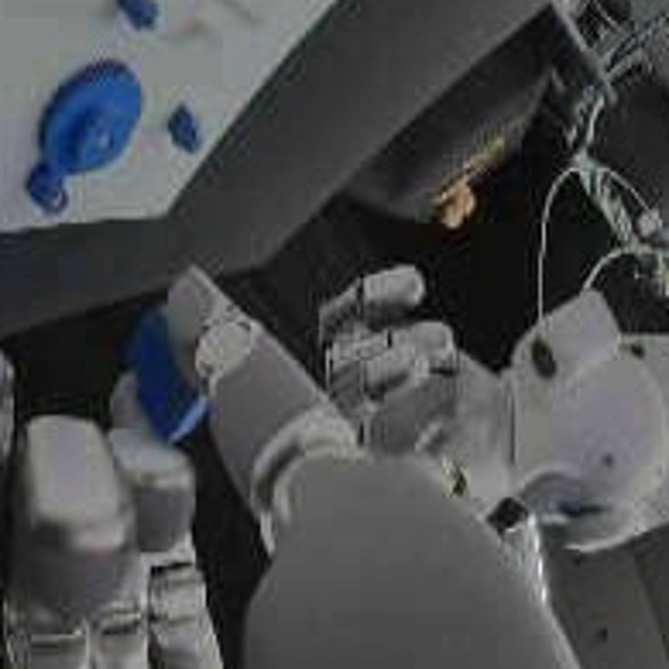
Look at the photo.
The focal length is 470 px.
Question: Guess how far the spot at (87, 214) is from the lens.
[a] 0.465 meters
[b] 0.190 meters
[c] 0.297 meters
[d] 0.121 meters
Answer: c

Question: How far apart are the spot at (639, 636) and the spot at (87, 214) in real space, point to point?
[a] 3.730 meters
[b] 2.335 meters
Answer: b

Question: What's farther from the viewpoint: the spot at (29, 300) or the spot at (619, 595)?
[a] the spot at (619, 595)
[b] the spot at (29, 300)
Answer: a

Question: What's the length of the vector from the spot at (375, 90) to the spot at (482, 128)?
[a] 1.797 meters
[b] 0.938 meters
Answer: b

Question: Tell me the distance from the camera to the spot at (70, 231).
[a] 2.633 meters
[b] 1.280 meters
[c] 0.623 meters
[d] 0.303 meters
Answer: d

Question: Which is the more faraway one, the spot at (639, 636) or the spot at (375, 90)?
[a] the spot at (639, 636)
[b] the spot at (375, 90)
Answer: a

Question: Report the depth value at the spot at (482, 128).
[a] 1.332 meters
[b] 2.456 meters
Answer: a

